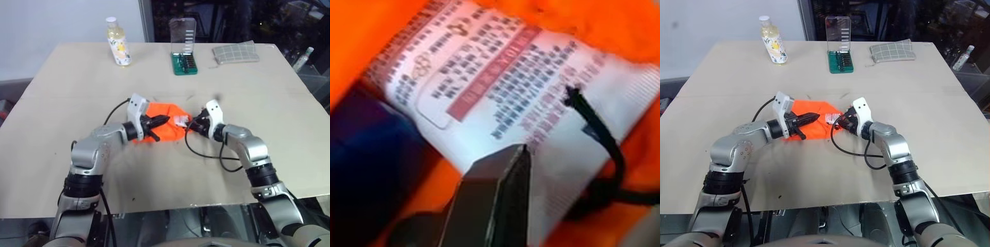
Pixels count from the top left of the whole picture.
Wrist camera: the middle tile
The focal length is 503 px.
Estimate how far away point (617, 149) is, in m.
0.10
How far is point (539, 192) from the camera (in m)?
0.10
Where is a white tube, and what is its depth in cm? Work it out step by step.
Position in the image: (525, 94)
Edges: (417, 17), (605, 162)
Size in the image = √((605 - 417)² + (162 - 17)²) = 237 px
Physical size ≈ 5.5 cm
Distance = focal length · physical size / size in the image = 503 · 5.5 / 237 = 11.7 cm
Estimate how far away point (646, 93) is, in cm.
11.0
